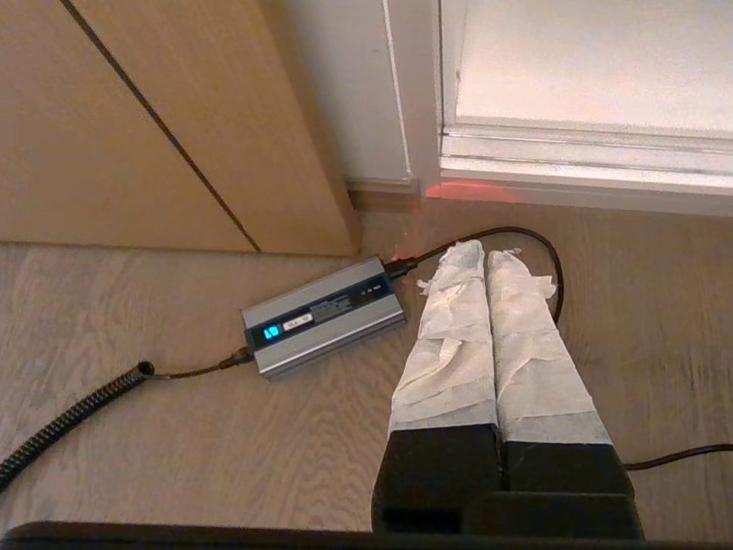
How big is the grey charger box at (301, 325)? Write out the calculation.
True size ≈ 23.0 cm
Opposite edges: (247, 348), (392, 287)
Size in the image = √((392 - 247)² + (348 - 287)²) = 157 px
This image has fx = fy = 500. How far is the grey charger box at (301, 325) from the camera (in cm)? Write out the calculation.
Depth = focal length · true size / size in the image = 500 · 23.0 / 157 = 73.2 cm
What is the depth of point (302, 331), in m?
0.732
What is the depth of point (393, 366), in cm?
75.7
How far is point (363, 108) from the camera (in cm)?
68.7
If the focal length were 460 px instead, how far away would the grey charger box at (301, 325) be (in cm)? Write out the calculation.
Depth = focal length · true size / size in the image = 460 · 23.0 / 157 = 67.4 cm
